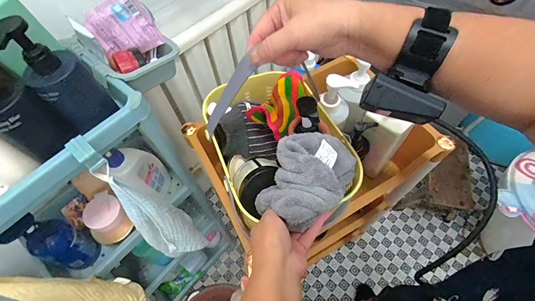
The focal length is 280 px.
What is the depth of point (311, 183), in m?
0.325
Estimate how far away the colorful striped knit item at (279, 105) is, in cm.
44.1
